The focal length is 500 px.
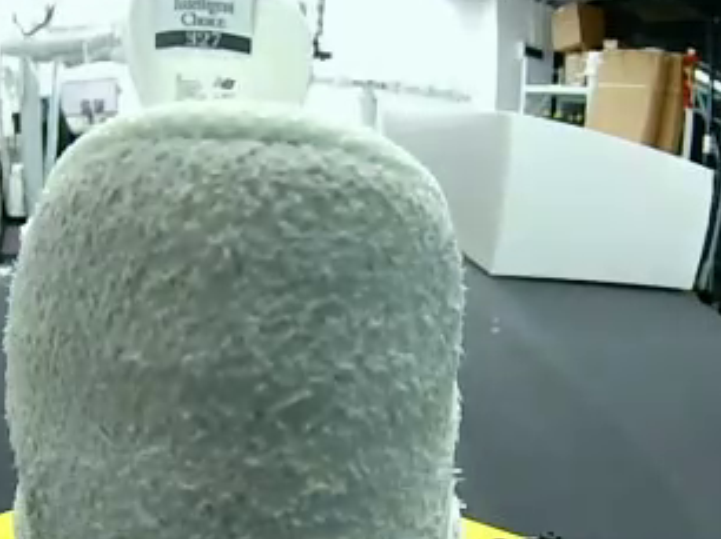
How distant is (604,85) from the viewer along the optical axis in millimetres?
3247

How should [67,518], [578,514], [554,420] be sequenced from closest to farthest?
[67,518] → [578,514] → [554,420]

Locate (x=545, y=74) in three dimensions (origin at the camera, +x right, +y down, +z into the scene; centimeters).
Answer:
(204.6, -206.5, 476.9)

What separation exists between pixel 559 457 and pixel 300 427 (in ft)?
0.589

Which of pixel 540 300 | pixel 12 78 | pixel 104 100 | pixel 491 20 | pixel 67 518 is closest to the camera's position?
pixel 67 518

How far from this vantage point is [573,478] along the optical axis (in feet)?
0.585

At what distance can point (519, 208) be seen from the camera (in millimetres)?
417

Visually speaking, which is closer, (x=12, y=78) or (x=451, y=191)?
(x=451, y=191)

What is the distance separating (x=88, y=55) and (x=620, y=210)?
1.845 meters

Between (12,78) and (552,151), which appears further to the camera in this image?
(12,78)

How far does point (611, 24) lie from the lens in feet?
13.033

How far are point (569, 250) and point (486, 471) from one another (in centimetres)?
31.8

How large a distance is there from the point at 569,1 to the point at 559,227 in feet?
16.859

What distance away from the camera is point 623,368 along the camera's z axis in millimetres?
288

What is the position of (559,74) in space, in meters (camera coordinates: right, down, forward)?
(2.185, -2.056, 4.698)

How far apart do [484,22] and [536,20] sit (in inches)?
24.76

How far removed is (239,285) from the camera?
0.164 feet

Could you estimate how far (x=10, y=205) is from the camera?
175.9cm

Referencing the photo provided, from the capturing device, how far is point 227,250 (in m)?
0.050

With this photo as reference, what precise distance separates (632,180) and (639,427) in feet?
0.982

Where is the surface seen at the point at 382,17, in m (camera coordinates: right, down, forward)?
(0.329, -2.347, 4.269)

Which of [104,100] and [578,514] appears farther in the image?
[104,100]

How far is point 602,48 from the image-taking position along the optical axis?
4.034 m
